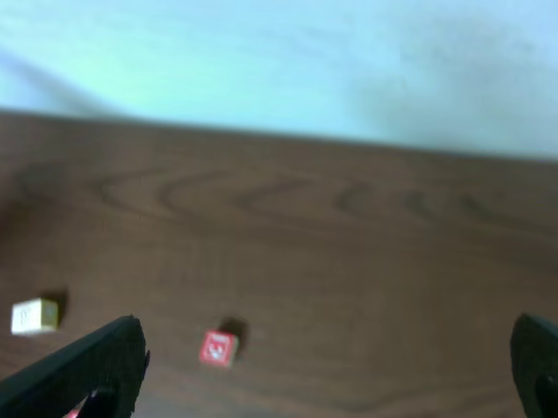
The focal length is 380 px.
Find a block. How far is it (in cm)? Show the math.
Location: (35, 318)
Endpoints: (34, 298), (34, 333)
Apparent span = 333 - 298 = 35 px
Physical span ≈ 3.8 cm
Depth = focal length · physical span / apparent span = 380 · 3.8 / 35 = 41.3 cm
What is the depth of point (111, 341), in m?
0.085
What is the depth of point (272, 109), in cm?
52.9
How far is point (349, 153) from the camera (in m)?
0.534
